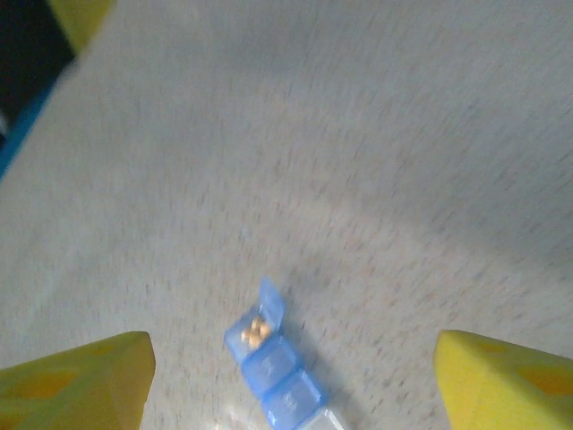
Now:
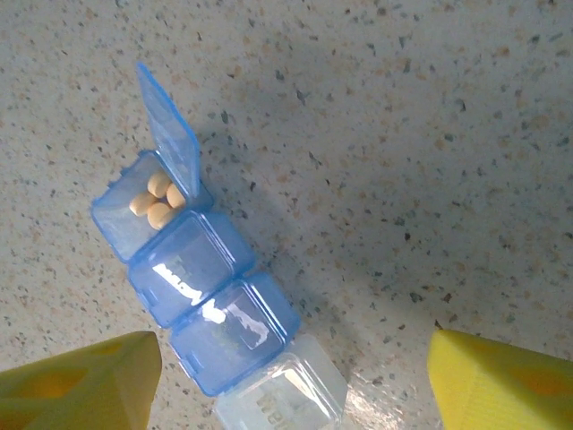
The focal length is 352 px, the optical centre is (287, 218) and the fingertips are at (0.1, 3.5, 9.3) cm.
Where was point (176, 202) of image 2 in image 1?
[265, 331]
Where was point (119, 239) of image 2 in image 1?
[236, 351]
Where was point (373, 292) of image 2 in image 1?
[365, 381]
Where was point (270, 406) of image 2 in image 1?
out of view
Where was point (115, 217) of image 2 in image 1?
[235, 339]
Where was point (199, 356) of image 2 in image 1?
[275, 413]
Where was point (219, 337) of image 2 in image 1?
[286, 402]
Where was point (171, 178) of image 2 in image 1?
[264, 319]
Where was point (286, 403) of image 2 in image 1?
out of view
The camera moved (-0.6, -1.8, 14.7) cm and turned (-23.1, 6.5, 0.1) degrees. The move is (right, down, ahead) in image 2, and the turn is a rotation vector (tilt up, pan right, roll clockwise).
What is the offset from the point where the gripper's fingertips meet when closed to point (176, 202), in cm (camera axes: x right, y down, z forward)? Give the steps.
Same point in image 1: (265, 331)
Lens distortion: small
Without the rotation = (265, 331) rotated by (23.1, -6.5, -0.1) degrees = (226, 186)
Disparity in x = 226 - 176 = 50 px
Pixels from centre = 226 - 287 = -61 px
Depth = (focal length * move right - pixels from centre * move ahead) / disparity = (352 * (-0.6) - (-61) * 14.7) / 50 = (-211.2 - (-896.7)) / 50 = 685.5 / 50 = 13.7 cm
Right of the camera = (x - centre x) * depth / focal length = (176 - 287) * 13.7 / 352 = -4.3 cm
Down from the camera = (y - centre y) * depth / focal length = (202 - 218) * 13.7 / 352 = -0.6 cm
Offset = (right, down, depth) - fingertips = (-4.3, -0.6, 13.7) - (0.1, 3.5, 9.3) = (-4.4, -4.1, 4.4) cm
Between the fingers? no
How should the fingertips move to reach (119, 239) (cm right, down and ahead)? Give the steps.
Same point in image 1: (236, 351)
Lens distortion: small
Without the rotation = (236, 351) rotated by (23.1, -6.5, -0.1) degrees = (199, 204)
Disparity in x = 199 - 119 = 80 px
Pixels from centre = 199 - 287 = -88 px
Depth = (focal length * move right - pixels from centre * move ahead) / disparity = (352 * (-0.6) - (-88) * 14.7) / 80 = (-211.2 - (-1293.6)) / 80 = 1082.4 / 80 = 13.5 cm
Right of the camera = (x - centre x) * depth / focal length = (119 - 287) * 13.5 / 352 = -6.4 cm
Down from the camera = (y - centre y) * depth / focal length = (239 - 218) * 13.5 / 352 = 0.8 cm
Offset = (right, down, depth) - fingertips = (-6.4, 0.8, 13.5) - (0.1, 3.5, 9.3) = (-6.5, -2.7, 4.2) cm
Between the fingers? no
